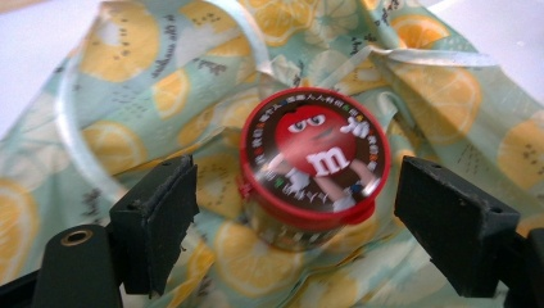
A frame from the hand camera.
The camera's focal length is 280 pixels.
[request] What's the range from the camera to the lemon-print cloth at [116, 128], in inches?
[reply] ~4.9 in
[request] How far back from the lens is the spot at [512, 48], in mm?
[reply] ~271 mm
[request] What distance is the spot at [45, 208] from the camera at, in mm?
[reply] ~103 mm
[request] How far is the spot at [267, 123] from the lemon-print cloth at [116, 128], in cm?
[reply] ~6.9 cm
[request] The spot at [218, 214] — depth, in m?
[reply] ~0.170 m
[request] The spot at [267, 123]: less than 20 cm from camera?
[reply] yes
